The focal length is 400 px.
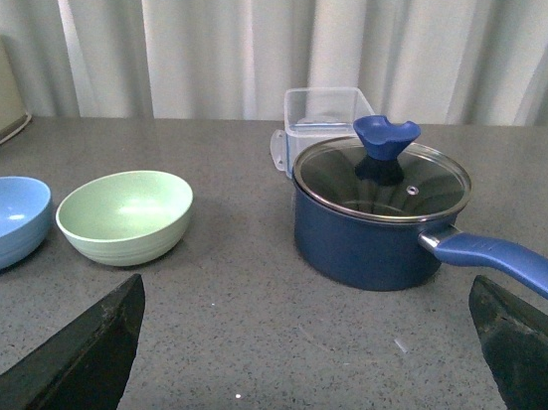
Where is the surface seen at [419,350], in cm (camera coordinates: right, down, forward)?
(11.3, 11.4, 31.2)

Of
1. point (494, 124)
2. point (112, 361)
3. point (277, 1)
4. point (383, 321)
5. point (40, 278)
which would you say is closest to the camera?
point (112, 361)

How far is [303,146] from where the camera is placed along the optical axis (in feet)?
1.660

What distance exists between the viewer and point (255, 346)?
313 millimetres

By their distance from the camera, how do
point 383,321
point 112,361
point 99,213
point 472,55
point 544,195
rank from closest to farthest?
point 112,361, point 383,321, point 99,213, point 544,195, point 472,55

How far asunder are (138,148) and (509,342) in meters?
0.632

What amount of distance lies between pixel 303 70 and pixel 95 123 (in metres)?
0.402

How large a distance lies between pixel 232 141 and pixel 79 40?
0.321m

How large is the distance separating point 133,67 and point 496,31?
0.654 meters

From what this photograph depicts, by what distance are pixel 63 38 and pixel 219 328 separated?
62.7 centimetres

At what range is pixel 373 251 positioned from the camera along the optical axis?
13.05 inches

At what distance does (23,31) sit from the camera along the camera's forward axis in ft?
2.191

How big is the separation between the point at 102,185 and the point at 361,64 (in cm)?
49.1

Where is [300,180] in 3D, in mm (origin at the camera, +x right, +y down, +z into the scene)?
(24, -22, 358)

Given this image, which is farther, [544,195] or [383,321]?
[544,195]

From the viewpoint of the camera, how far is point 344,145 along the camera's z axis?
41.9cm

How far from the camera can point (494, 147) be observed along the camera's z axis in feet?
2.156

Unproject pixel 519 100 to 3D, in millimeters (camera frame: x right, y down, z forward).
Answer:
(443, -188, 712)

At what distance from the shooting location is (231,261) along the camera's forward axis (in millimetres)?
400

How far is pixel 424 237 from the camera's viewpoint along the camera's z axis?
1.040 feet

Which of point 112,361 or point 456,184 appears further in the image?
point 456,184

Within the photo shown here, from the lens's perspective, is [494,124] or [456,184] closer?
[456,184]

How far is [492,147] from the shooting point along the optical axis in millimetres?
657
